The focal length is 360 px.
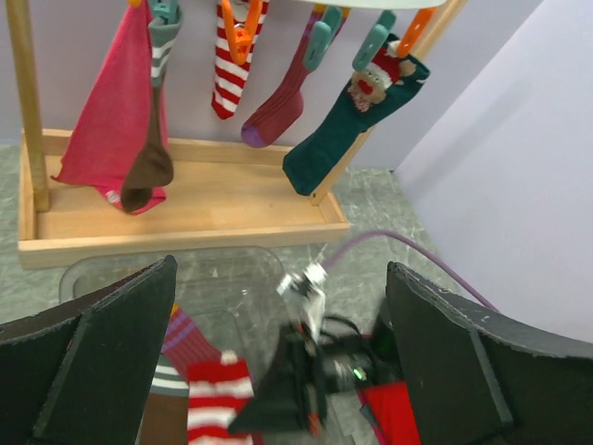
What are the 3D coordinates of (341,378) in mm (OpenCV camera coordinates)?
(47, 157, 368)

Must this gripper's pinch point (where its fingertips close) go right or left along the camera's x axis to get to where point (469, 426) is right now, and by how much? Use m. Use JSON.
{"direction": "right", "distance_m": 0.044}

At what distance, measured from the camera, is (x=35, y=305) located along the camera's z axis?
48.9 centimetres

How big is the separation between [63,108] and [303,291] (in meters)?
0.530

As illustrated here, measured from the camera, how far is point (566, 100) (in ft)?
2.368

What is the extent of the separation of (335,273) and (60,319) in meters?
0.689

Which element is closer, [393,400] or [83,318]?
[83,318]

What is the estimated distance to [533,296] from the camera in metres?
0.784

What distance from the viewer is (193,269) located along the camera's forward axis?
622mm

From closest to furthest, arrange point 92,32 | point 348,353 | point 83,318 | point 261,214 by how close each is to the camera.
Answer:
point 83,318
point 348,353
point 92,32
point 261,214

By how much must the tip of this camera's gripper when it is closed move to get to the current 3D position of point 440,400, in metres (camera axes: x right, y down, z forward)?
(0.044, 0.028, -0.056)

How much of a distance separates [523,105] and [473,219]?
0.913 feet

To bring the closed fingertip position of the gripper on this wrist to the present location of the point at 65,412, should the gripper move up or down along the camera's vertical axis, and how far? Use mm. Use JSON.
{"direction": "down", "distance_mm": 23}

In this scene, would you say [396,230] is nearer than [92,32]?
No

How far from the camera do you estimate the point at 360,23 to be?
0.664 meters

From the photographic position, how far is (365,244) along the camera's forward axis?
846 mm

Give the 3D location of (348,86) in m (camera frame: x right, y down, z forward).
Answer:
(0.069, -0.178, 0.467)

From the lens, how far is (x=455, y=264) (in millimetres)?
943

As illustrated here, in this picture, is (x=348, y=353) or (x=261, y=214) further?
(x=261, y=214)

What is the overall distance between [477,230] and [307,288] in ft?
2.216

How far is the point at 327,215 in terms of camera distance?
816 mm

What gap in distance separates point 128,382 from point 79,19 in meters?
0.587

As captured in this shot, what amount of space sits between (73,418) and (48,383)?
0.047 ft

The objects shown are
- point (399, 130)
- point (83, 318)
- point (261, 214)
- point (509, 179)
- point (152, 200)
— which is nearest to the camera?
point (83, 318)

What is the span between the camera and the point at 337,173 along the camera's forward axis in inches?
30.19

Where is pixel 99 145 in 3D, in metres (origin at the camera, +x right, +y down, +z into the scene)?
(-0.303, -0.124, 0.558)

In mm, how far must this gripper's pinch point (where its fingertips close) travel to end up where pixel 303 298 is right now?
238
